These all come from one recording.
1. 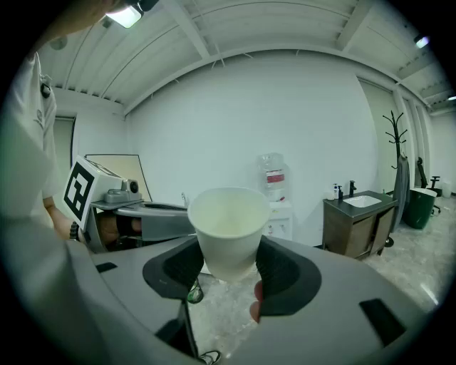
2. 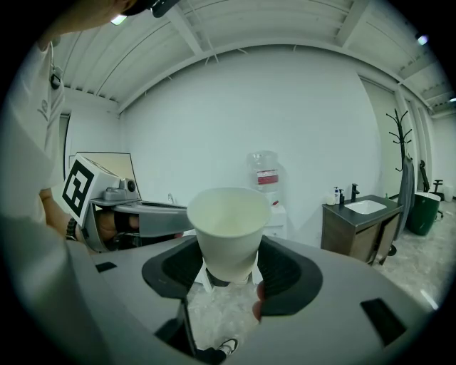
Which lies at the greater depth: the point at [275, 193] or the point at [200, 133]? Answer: the point at [200, 133]
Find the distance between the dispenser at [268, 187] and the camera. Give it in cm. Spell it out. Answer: seventy-eight centimetres
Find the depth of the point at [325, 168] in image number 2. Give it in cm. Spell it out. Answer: eighty-four centimetres
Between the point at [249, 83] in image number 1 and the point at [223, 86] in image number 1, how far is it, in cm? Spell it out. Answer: thirty-two centimetres
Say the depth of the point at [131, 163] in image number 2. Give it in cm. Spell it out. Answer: one hundred forty-four centimetres
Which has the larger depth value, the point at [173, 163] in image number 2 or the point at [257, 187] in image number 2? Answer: the point at [173, 163] in image number 2
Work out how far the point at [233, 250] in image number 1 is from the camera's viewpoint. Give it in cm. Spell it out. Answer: seven centimetres
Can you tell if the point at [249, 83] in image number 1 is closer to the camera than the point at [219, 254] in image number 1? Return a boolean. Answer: false
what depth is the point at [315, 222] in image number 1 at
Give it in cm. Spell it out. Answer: one hundred four centimetres
